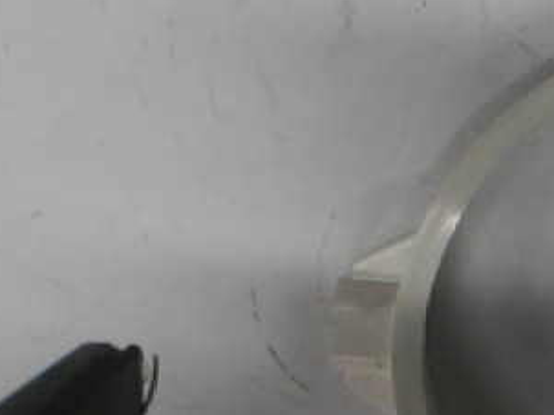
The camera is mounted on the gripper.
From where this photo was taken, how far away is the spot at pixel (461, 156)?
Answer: 17.5 cm.
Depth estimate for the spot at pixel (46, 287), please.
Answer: 19.4 cm.
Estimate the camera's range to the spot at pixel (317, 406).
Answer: 18.5 cm.
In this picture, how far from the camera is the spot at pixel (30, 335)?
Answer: 19.6 cm.
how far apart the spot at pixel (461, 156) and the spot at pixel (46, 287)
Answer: 9.0 cm.
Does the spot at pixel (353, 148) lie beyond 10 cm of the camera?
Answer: Yes.
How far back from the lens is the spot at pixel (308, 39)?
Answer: 18.0 cm.
